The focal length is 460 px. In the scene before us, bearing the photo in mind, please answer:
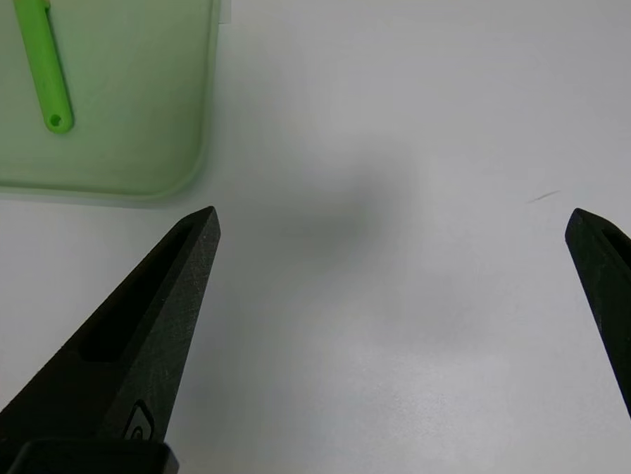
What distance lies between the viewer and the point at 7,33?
280 millimetres

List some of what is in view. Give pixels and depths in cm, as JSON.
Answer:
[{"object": "table", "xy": [425, 381], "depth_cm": 25.9}]

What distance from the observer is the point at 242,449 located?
261 millimetres

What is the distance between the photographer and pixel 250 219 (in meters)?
0.27

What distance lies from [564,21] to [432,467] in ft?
0.91

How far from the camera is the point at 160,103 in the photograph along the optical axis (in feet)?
0.90

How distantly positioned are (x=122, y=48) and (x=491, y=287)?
0.26m

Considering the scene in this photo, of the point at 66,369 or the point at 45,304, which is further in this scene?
the point at 45,304

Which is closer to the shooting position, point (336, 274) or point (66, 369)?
point (66, 369)

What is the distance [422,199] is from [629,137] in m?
0.13

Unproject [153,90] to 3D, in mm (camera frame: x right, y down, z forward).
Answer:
(-94, -85, 274)

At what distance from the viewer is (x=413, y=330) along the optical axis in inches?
10.28

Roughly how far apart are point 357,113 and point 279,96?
0.05 m

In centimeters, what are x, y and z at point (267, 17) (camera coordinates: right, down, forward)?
(-2.8, -13.0, 27.6)

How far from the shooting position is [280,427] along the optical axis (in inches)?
10.28

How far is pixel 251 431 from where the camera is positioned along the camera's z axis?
10.31 inches

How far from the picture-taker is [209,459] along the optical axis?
26.2 cm
